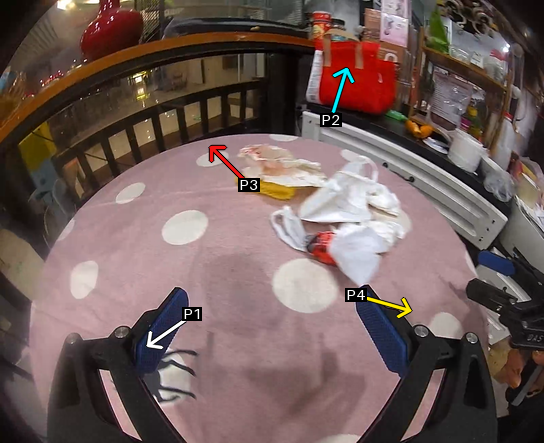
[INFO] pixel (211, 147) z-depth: 455 mm
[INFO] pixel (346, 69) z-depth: 488 mm
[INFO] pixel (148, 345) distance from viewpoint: 64 mm
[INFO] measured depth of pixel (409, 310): 187 mm
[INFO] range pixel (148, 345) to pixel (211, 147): 469 mm
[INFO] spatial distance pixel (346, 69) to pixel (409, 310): 670 mm
